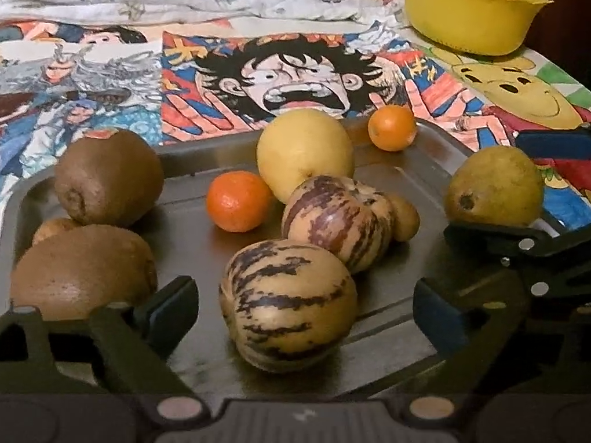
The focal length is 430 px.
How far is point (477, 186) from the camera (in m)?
0.209
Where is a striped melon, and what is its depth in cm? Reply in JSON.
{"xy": [288, 306], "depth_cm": 13.7}
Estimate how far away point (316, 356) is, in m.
0.143
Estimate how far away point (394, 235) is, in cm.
22.7
